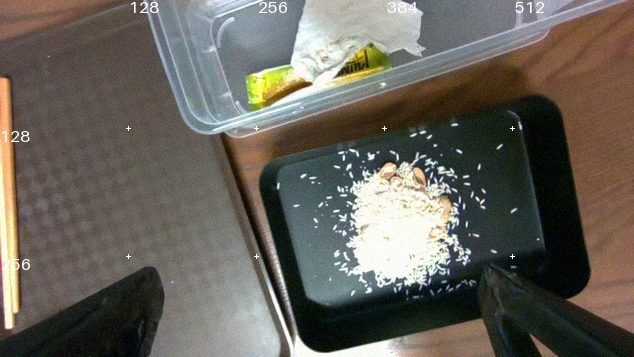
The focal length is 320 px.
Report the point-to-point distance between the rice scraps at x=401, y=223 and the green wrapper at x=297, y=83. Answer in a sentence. Measured in 3D, the distance from the rice scraps at x=401, y=223 to the green wrapper at x=297, y=83 is 16.9 centimetres.
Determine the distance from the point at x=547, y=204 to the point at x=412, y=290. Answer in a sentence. In the real scene, the point at x=547, y=204 and the point at x=412, y=290 are separated by 15.7 centimetres, point to point.
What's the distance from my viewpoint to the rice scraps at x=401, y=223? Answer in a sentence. Seen from the camera, the rice scraps at x=401, y=223 lie at a depth of 32.2 centimetres.
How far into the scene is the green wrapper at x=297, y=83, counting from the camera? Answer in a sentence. The green wrapper at x=297, y=83 appears at a camera distance of 29.5 centimetres.
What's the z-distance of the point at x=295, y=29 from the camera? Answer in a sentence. The distance between the lens and the point at x=295, y=29 is 30.6 centimetres.
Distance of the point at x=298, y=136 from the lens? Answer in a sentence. Relative to the camera, the point at x=298, y=136 sits at a depth of 32.0 centimetres.
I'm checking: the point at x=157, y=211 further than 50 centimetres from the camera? no
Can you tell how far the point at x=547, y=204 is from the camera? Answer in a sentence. Along the camera's viewing axis, the point at x=547, y=204 is 31.3 centimetres out.
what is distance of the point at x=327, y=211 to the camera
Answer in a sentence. Relative to the camera, the point at x=327, y=211 sits at a depth of 32.4 centimetres.
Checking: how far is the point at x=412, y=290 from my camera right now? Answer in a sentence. The image puts the point at x=412, y=290 at a depth of 33.1 centimetres.
